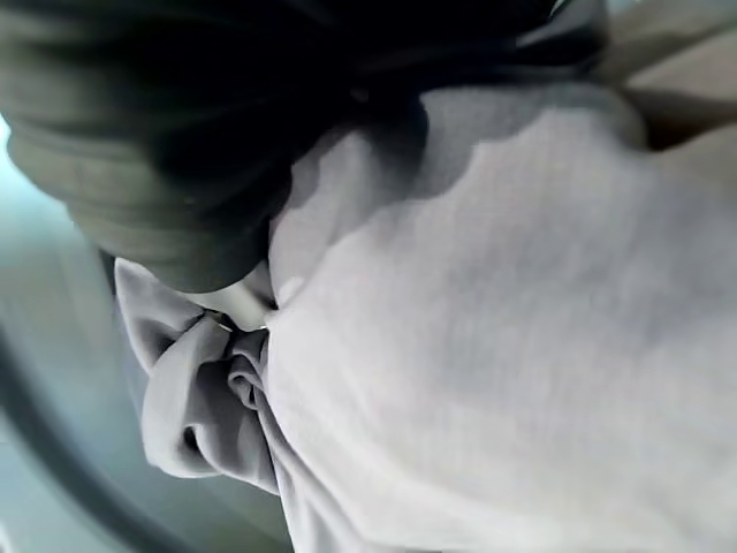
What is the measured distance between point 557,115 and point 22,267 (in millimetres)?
159

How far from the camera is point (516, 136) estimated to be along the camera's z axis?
51 millimetres

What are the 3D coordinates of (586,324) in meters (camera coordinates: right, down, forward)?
(0.031, 0.004, 0.048)

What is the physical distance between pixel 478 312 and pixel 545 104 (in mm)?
30

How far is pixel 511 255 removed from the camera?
0.051 m

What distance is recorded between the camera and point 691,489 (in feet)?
0.150

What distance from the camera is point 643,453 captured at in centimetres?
4.7

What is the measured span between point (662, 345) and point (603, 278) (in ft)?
0.033

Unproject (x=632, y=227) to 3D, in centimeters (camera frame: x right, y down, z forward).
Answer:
(3.5, -0.8, 4.5)

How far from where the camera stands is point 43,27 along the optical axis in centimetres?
3.2

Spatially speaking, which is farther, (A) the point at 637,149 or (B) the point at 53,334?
(B) the point at 53,334

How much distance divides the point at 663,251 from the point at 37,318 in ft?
0.561

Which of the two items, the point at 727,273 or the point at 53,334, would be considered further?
the point at 53,334

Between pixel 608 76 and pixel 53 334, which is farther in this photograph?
pixel 53 334

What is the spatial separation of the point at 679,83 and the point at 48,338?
0.181m

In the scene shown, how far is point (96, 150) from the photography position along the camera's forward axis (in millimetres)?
42

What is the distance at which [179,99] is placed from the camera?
4.0 centimetres

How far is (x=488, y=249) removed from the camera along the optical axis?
0.052 m

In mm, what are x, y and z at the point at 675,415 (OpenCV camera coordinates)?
(40, 15, 44)

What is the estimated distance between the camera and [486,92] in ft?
0.173
